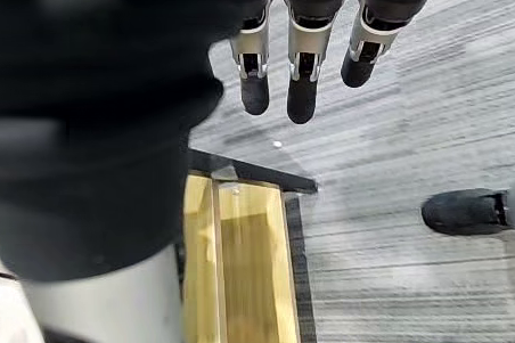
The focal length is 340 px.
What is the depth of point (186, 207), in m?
0.408
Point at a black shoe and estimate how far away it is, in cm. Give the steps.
Position in the image: (468, 212)
Edges: (464, 189), (467, 234)
Size in the image = √((467 − 464)² + (234 − 189)²) = 45 px
True size ≈ 6.3 cm
Depth = focal length × true size ÷ size in the image = 340 × 6.3 ÷ 45 = 47.6 cm
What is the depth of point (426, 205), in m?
0.529
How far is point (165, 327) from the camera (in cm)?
6.9
